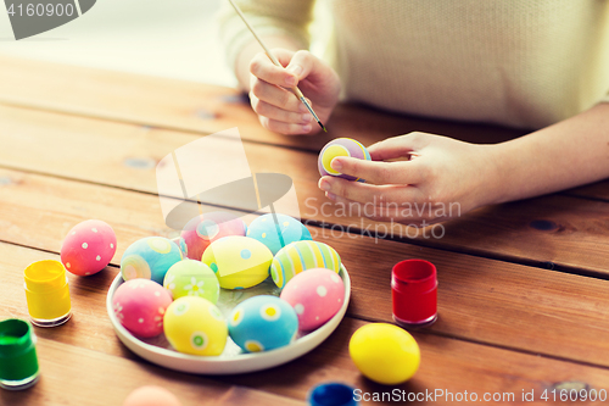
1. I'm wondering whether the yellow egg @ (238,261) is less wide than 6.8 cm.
yes
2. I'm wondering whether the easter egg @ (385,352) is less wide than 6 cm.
yes
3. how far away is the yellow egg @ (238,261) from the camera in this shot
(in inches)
It's roughly 30 in from the lens.
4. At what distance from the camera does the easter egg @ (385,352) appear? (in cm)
It's roughly 69 cm from the lens.
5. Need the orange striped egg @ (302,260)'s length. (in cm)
It measures roughly 6 cm.
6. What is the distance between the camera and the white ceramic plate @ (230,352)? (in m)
0.72 m.
